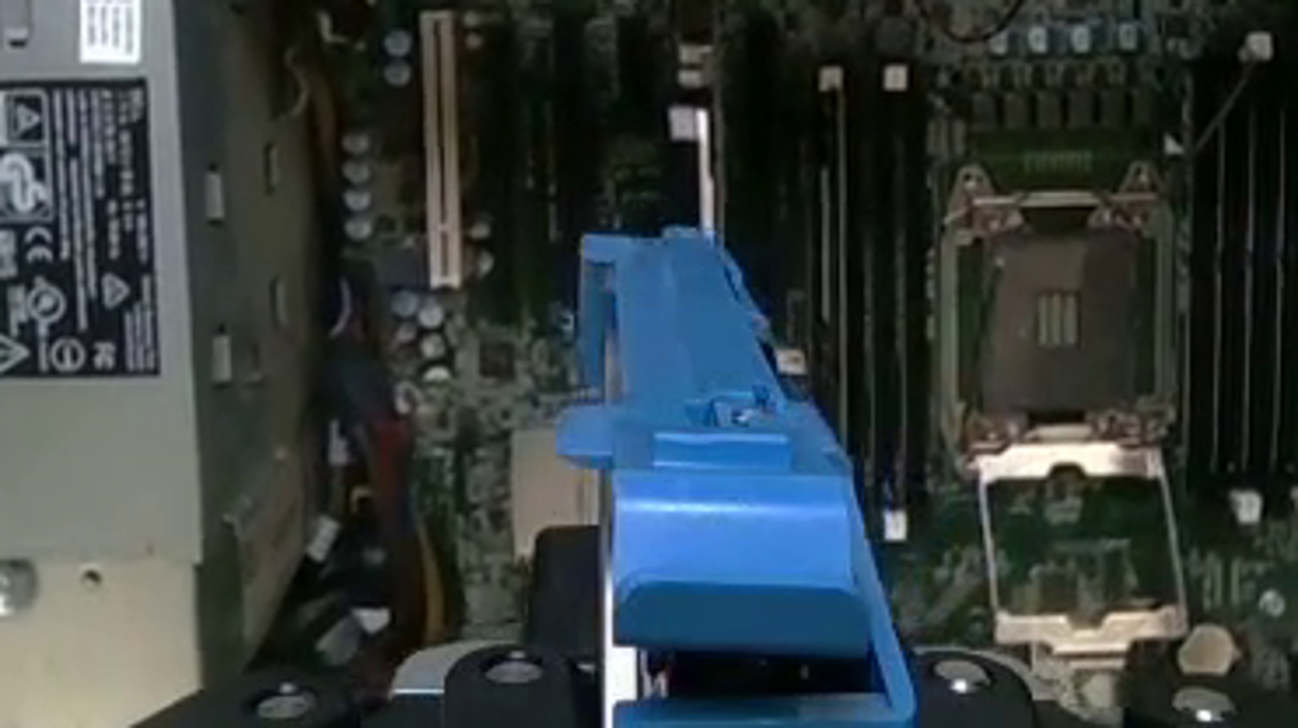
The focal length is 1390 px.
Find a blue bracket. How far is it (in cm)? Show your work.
Pixel: (736, 523)
Endpoints: (614, 609), (873, 570)
Size in the image = √((873 − 614)² + (609 − 570)²) = 262 px
Real size ≈ 2.2 cm
Depth = focal length × real size / size in the image = 1390 × 2.2 / 262 = 11.7 cm
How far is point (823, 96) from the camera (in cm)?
43.8
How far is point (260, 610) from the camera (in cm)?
36.3
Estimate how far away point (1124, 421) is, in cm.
44.9
